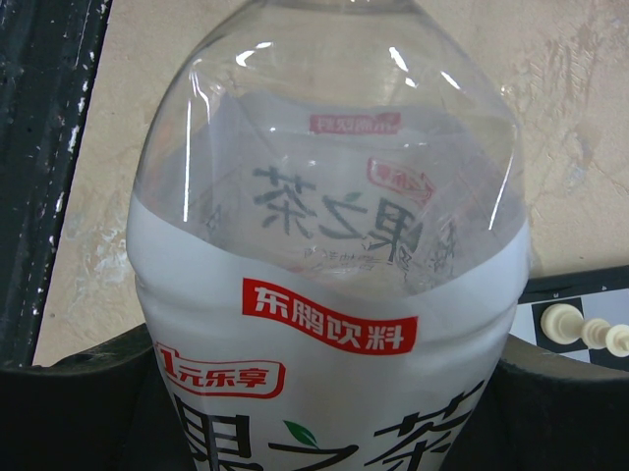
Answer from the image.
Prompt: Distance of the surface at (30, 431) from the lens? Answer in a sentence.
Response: The estimated depth of the surface at (30, 431) from the camera is 30 mm.

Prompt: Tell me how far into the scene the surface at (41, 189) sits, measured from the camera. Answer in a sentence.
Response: The surface at (41, 189) has a depth from the camera of 251 mm.

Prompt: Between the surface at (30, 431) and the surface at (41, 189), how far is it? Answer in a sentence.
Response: The vector from the surface at (41, 189) to the surface at (30, 431) has a length of 278 mm.

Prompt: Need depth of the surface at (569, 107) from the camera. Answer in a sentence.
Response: Looking through the camera, the surface at (569, 107) is about 280 mm away.

